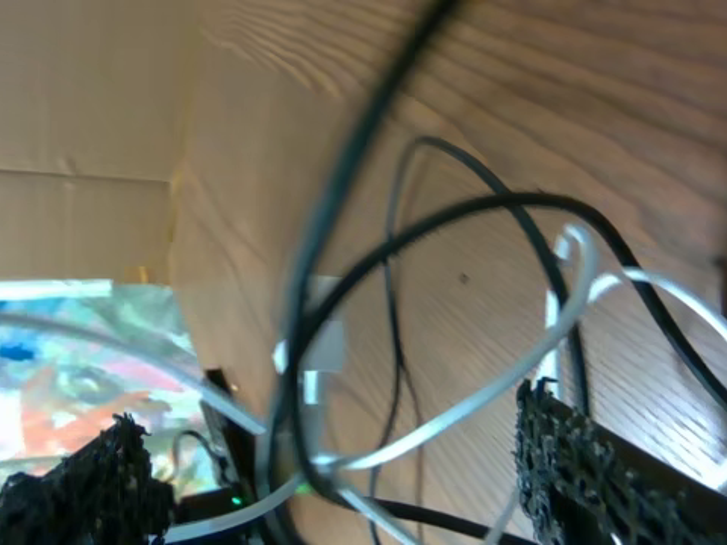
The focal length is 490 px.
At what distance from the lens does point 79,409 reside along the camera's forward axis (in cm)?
98.8

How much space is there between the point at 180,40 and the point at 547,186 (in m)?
0.722

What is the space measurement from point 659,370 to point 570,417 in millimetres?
134

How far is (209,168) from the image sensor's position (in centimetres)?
68.9

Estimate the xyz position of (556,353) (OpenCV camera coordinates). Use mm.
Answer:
(85, 36, 227)

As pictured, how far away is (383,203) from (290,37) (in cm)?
22.9

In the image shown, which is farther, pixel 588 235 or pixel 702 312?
pixel 588 235

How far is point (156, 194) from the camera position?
0.849 meters

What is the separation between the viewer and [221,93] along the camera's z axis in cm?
63.7

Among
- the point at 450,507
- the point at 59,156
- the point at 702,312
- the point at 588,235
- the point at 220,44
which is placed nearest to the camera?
the point at 702,312

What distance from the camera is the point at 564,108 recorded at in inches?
8.77

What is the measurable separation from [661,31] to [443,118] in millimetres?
115

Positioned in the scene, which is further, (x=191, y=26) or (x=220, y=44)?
(x=191, y=26)

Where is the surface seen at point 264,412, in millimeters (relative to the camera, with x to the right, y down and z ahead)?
(-107, 150, 519)

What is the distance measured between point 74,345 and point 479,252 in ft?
3.007

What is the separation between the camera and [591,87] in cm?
21.2

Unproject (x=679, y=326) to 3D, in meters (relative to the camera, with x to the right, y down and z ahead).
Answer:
(0.112, 0.019, 0.186)

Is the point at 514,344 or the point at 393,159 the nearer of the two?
the point at 514,344

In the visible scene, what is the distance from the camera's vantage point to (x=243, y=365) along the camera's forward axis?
575 mm

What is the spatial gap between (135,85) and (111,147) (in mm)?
110

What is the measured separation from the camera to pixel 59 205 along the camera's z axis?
77.6 cm

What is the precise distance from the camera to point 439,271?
0.290 metres

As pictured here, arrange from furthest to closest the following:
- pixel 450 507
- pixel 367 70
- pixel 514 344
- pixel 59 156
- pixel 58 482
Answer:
pixel 59 156, pixel 367 70, pixel 450 507, pixel 514 344, pixel 58 482
